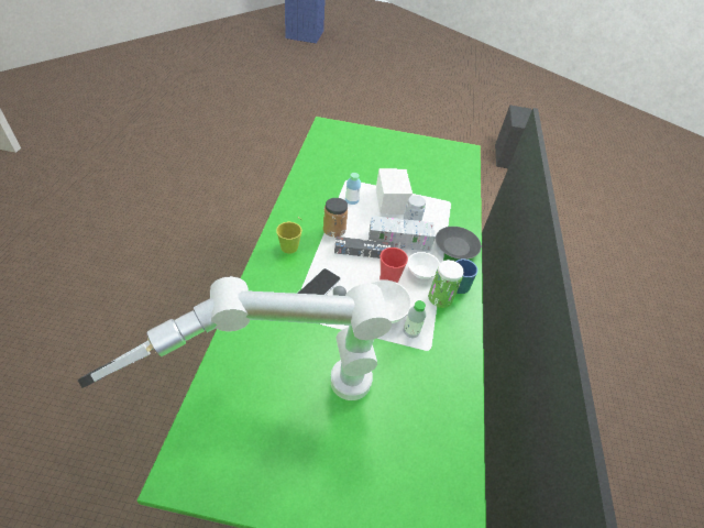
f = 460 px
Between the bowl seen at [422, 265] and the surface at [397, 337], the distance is 1 ft.
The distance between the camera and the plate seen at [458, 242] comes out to 5 ft.
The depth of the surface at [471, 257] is 5 ft.
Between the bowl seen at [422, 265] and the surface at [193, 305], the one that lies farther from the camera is the surface at [193, 305].
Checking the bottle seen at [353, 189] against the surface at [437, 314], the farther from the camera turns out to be the bottle seen at [353, 189].
